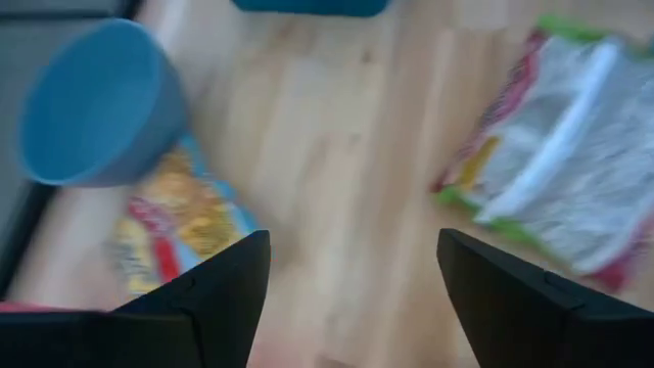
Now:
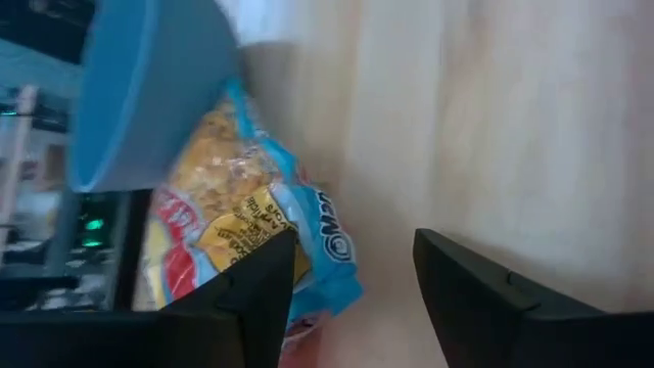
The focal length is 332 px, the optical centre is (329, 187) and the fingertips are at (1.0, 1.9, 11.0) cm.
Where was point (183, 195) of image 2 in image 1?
[156, 204]
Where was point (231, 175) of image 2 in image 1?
[194, 197]
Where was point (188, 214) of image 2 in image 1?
[162, 216]
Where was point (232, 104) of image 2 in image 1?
[188, 152]
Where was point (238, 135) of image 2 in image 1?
[195, 173]
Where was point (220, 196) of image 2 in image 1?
[186, 212]
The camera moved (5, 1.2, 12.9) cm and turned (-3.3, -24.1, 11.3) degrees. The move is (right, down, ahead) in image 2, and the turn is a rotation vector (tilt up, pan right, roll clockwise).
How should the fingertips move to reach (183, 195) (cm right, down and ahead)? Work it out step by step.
Same point in image 1: (156, 204)
Lens distortion: small
Corrected for the turn = (156, 204) rotated by (3.3, 24.1, -11.3) degrees = (313, 201)
Shift in x = 313 - 183 = 130 px
Pixels from centre = 313 - 329 = -16 px
Depth = (focal length * move right - pixels from centre * move ahead) / shift = (332 * 5 - (-16) * 12.9) / 130 = (1660 - (-206.4)) / 130 = 1866.4 / 130 = 14.4 cm
Right of the camera = (x - centre x) * depth / focal length = (183 - 329) * 14.4 / 332 = -6.3 cm
Down from the camera = (y - centre y) * depth / focal length = (195 - 187) * 14.4 / 332 = 0.3 cm
From the fingertips = (right, down, depth) - fingertips = (-6.3, 0.3, 14.4) - (1.0, 1.9, 11.0) = (-7.3, -1.6, 3.4) cm
Between the fingers? no
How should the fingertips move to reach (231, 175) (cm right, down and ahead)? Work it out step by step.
Same point in image 1: (194, 197)
Lens distortion: small
Corrected for the turn = (194, 197) rotated by (3.3, 24.1, -11.3) degrees = (342, 189)
Shift in x = 342 - 231 = 111 px
Pixels from centre = 342 - 329 = 13 px
Depth = (focal length * move right - pixels from centre * move ahead) / shift = (332 * 5 - 13 * 12.9) / 111 = (1660 - 167.7) / 111 = 1492.3 / 111 = 13.4 cm
Right of the camera = (x - centre x) * depth / focal length = (231 - 329) * 13.4 / 332 = -4.0 cm
Down from the camera = (y - centre y) * depth / focal length = (175 - 187) * 13.4 / 332 = -0.5 cm
From the fingertips = (right, down, depth) - fingertips = (-4.0, -0.5, 13.4) - (1.0, 1.9, 11.0) = (-5.0, -2.4, 2.4) cm
Between the fingers? no
